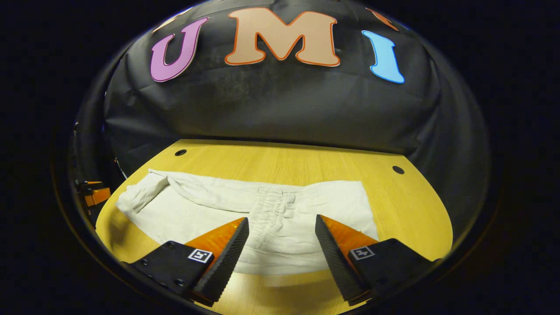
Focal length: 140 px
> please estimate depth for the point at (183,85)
Somewhere near 38.5cm.
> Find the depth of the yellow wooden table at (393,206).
Roughly 26.5cm.
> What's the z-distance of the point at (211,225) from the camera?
Maybe 21.1cm.
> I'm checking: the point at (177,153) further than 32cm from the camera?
Yes
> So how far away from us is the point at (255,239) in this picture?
The camera is 18.2cm from the point at (255,239).
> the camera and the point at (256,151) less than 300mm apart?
No
